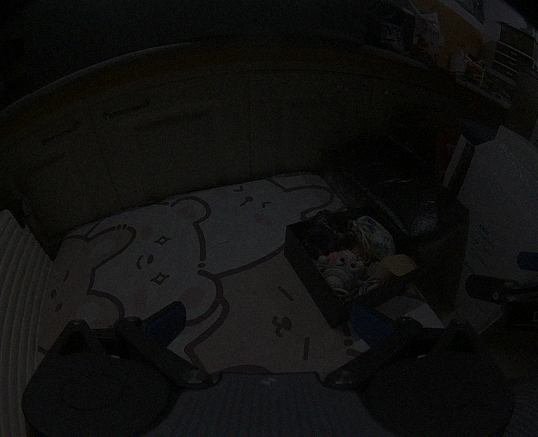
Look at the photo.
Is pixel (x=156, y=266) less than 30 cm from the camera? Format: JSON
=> {"answer": false}
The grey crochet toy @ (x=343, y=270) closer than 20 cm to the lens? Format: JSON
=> {"answer": false}
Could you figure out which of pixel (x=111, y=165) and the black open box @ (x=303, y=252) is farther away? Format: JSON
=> {"answer": "pixel (x=111, y=165)"}
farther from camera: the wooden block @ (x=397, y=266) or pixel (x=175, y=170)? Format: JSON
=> {"answer": "pixel (x=175, y=170)"}
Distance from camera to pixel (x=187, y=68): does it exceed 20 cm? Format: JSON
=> {"answer": true}
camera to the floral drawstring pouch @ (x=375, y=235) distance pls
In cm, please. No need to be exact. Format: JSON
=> {"answer_cm": 39}
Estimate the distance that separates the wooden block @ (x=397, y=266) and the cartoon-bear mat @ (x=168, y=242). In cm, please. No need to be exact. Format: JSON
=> {"answer_cm": 43}
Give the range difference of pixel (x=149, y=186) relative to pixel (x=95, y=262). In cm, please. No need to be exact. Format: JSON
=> {"answer_cm": 10}
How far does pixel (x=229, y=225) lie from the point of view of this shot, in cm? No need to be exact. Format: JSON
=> {"answer_cm": 52}
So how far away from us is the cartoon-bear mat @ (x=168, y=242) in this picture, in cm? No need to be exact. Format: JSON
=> {"answer_cm": 48}
